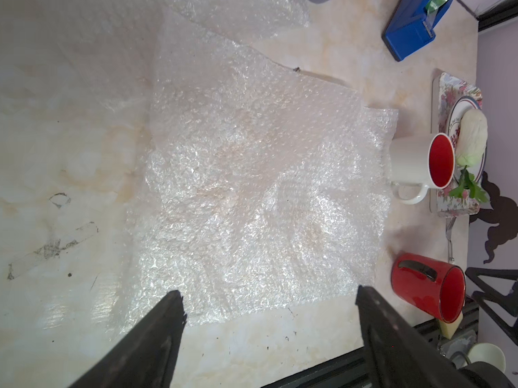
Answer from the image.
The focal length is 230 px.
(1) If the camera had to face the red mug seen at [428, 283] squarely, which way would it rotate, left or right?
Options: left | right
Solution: right
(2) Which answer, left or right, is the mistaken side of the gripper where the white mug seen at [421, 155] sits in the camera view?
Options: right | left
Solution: left
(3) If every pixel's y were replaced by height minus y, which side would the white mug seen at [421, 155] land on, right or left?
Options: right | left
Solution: right
